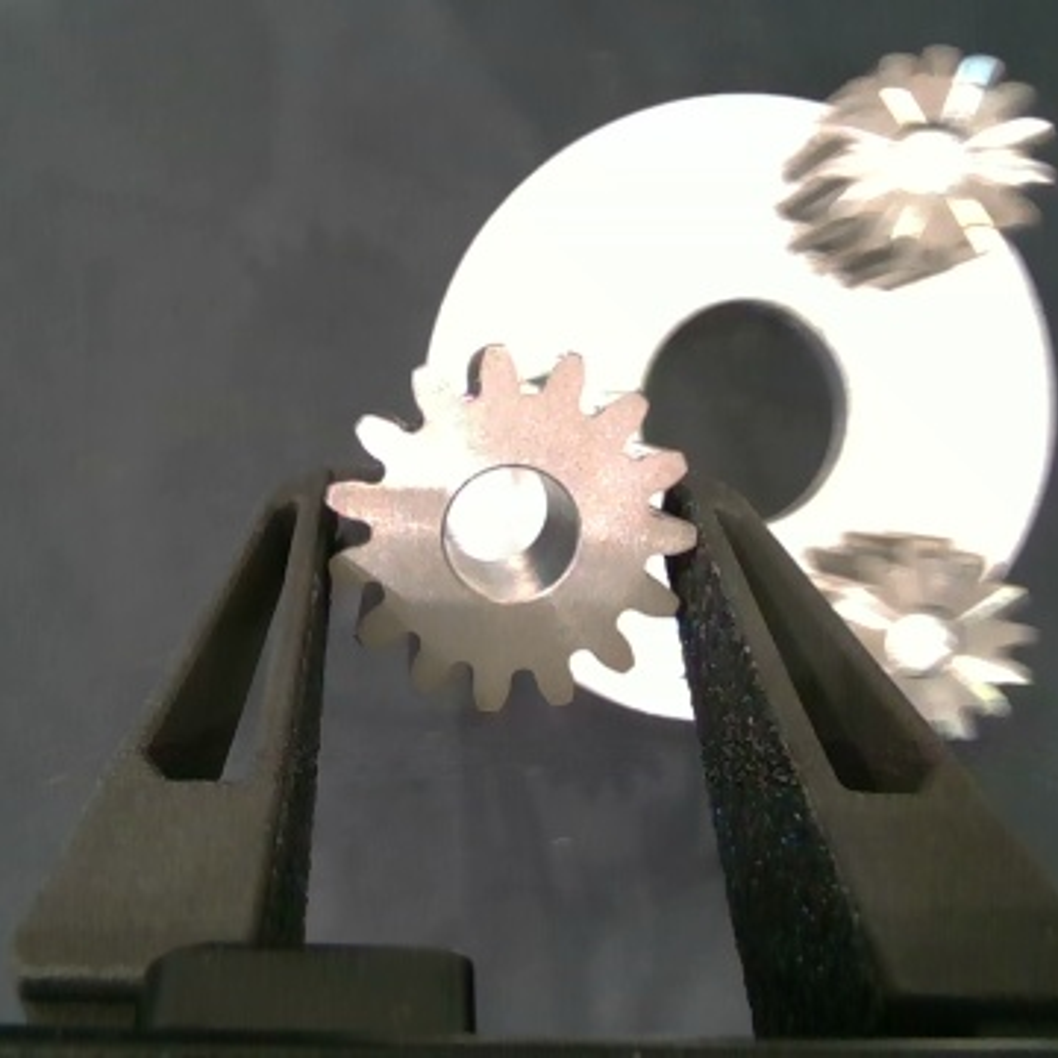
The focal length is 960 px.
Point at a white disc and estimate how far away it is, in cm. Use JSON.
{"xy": [636, 236], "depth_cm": 20.9}
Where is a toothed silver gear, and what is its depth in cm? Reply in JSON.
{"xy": [918, 592], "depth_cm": 18.6}
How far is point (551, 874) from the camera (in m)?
0.23
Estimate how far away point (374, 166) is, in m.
0.21
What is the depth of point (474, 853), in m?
0.23
